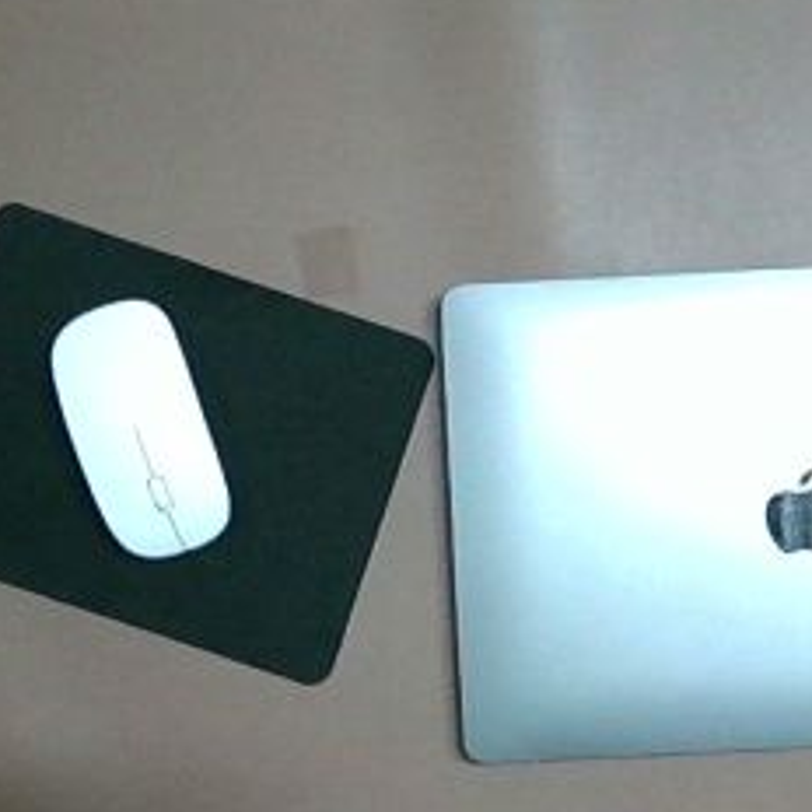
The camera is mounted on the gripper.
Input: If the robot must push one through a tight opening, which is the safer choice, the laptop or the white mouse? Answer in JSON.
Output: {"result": "the white mouse"}
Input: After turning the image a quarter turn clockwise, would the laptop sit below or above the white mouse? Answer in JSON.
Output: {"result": "below"}
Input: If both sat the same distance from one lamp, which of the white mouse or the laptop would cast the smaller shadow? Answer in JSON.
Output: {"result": "the white mouse"}
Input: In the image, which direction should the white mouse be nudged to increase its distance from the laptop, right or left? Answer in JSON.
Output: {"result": "left"}
